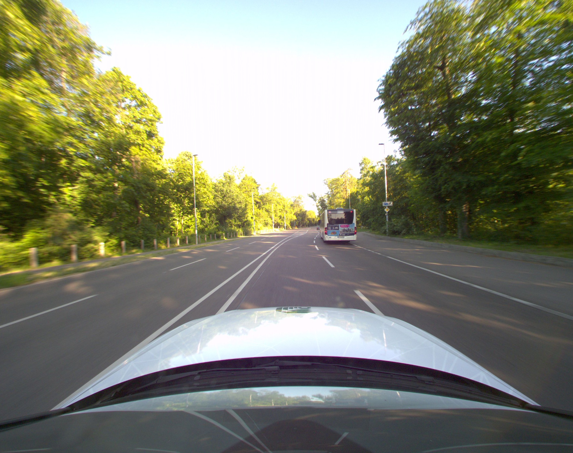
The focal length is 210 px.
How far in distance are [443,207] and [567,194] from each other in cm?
824

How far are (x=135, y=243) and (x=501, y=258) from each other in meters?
23.1

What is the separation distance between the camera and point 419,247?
47.2ft

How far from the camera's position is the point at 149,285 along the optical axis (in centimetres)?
593

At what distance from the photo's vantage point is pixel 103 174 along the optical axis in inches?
612

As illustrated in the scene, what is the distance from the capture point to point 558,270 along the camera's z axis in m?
6.96

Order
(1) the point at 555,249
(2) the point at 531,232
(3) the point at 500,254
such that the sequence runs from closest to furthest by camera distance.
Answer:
1. (1) the point at 555,249
2. (3) the point at 500,254
3. (2) the point at 531,232

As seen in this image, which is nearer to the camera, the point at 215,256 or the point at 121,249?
the point at 215,256

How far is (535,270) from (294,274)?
7794mm

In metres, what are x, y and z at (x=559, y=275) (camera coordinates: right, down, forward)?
(7.78, 1.44, 6.20)

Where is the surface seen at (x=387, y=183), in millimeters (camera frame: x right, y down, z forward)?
(13061, -5538, 28931)

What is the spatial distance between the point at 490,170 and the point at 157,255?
2036 cm

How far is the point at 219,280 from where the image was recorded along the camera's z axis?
6287mm

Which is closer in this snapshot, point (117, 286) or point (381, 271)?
point (117, 286)

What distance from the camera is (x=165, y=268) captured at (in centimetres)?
846

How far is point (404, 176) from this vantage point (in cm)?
2650

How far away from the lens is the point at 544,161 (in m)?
9.19

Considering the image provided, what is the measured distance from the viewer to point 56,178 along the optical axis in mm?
16619

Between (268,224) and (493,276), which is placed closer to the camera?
(493,276)

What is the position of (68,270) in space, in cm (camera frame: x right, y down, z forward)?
(-883, 178, 854)

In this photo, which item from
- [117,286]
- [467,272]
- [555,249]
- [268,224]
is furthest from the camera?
[268,224]

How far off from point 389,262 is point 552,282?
4.31 metres

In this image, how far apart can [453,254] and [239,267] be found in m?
10.7
